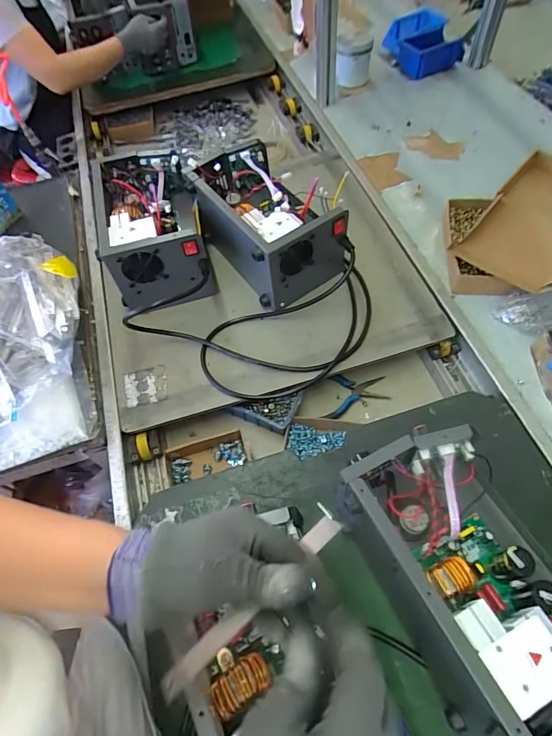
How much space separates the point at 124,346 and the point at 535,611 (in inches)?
28.09

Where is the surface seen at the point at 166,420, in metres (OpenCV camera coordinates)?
(-0.180, 0.086, 0.684)

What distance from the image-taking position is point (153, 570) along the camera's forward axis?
0.270m

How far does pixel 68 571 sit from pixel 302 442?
0.470 metres

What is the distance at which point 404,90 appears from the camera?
1.118 meters

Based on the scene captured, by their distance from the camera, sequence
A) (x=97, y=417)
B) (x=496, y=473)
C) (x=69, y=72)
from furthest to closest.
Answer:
(x=69, y=72) > (x=97, y=417) > (x=496, y=473)

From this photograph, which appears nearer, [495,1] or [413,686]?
[413,686]

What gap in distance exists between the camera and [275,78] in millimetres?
1235

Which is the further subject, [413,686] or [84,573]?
[413,686]

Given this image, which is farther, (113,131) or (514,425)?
(113,131)

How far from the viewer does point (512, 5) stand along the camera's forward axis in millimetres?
1618

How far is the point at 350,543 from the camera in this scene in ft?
1.804

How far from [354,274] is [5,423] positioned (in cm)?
64.3

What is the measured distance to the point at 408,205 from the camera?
37.23 inches

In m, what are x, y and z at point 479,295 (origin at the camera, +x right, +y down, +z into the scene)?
(0.371, -0.131, 0.759)

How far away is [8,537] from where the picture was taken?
0.966 feet

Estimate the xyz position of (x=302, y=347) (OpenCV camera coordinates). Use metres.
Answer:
(0.047, -0.037, 0.744)

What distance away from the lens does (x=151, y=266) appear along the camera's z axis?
2.327 ft

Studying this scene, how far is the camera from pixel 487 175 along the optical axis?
1.014m

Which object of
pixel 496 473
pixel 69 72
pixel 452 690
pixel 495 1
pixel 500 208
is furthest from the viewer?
pixel 495 1

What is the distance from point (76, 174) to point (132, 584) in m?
1.065

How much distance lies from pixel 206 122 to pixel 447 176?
70.3 centimetres

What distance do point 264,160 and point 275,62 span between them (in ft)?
2.257
